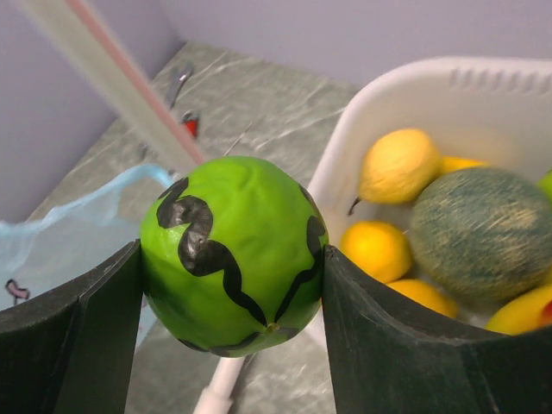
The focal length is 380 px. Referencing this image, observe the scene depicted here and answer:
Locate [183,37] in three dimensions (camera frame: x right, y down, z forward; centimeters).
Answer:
(-19.9, -36.2, 78.2)

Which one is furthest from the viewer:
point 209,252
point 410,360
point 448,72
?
point 448,72

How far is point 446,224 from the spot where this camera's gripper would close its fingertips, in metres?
0.234

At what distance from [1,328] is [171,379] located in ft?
1.410

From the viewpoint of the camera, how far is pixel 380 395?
77 millimetres

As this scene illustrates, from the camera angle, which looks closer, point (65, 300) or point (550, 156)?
point (65, 300)

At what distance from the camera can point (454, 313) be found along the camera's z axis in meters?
0.363

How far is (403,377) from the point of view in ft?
0.216

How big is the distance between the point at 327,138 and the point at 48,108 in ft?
1.637

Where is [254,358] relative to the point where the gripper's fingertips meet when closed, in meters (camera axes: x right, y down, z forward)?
(-0.009, 0.155, 0.279)

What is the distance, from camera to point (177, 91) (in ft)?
2.280

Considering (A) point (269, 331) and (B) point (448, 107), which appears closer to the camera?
(A) point (269, 331)

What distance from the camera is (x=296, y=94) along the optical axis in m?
0.603

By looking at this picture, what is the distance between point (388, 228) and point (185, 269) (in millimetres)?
309

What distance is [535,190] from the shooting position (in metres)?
0.321

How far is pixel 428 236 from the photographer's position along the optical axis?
0.336m

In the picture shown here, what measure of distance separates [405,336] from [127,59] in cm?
19.1

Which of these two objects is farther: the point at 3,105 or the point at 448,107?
the point at 3,105

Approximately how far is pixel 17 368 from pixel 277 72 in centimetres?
64.0

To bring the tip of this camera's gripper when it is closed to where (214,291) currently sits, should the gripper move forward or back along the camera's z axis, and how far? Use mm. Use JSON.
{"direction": "back", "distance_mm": 30}

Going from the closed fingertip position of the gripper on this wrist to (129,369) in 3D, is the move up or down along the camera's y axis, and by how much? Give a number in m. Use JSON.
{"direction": "down", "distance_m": 0.033}

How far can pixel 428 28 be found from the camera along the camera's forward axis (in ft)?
1.406

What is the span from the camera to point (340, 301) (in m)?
0.109

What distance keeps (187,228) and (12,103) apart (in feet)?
2.151

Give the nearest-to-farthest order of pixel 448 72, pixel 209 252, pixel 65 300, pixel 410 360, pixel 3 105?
pixel 410 360
pixel 65 300
pixel 209 252
pixel 448 72
pixel 3 105

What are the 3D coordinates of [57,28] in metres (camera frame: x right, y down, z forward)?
(-0.099, -0.081, 0.160)

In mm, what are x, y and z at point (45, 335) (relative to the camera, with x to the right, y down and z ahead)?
(-43, 24, 66)
